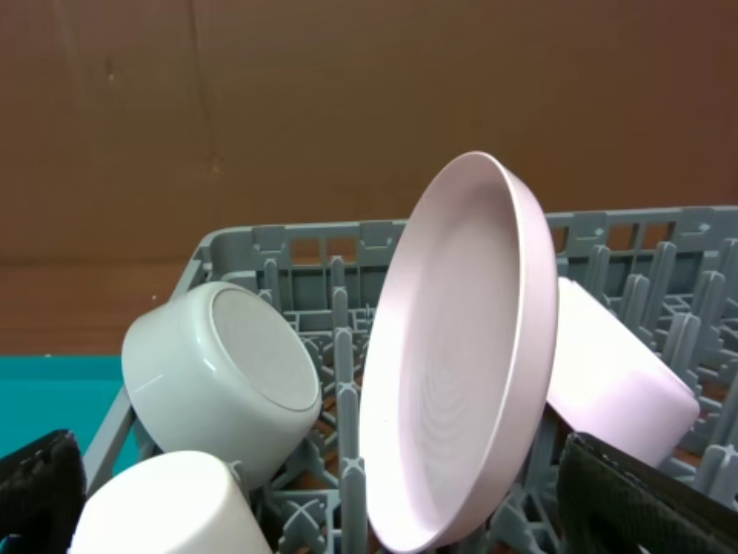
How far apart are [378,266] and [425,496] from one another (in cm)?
23.4

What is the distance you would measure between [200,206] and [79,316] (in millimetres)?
186

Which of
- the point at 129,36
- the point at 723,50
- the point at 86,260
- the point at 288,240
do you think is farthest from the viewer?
the point at 86,260

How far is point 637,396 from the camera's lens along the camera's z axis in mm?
246

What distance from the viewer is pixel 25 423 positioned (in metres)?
0.345

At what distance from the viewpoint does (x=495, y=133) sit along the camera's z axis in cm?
57.0

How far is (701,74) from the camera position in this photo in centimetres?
56.0

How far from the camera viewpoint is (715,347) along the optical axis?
40.9cm

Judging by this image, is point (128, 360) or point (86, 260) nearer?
point (128, 360)

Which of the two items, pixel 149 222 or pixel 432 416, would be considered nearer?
pixel 432 416

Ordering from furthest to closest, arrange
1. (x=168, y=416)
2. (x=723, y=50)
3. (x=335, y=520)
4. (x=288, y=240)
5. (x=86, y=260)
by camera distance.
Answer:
(x=86, y=260)
(x=723, y=50)
(x=288, y=240)
(x=335, y=520)
(x=168, y=416)

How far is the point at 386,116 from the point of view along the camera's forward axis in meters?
0.554

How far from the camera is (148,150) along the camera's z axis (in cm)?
55.5

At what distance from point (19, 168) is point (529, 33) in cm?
59.7

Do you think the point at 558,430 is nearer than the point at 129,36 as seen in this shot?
Yes

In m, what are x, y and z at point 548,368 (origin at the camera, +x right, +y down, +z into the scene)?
(0.055, 0.028, 0.161)

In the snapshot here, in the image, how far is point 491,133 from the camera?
570mm

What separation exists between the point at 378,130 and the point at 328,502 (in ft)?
1.332

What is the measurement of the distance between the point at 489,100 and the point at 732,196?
1.029 ft

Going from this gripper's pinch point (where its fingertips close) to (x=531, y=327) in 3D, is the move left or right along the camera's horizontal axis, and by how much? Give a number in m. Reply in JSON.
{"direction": "right", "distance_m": 0.059}

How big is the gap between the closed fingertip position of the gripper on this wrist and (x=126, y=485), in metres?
0.117

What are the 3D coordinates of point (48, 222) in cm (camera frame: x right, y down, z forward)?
(-40.5, -6.9, 58.9)

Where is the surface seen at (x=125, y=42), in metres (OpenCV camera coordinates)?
(-0.258, -0.249, 0.502)

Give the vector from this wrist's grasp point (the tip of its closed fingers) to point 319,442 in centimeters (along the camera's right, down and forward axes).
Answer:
(-2.2, 7.0, 22.0)

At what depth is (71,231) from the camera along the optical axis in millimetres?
596

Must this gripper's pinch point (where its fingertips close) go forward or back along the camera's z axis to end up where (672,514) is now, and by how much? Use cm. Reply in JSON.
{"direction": "back", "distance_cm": 2.5}

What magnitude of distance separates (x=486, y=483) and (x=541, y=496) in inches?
5.96
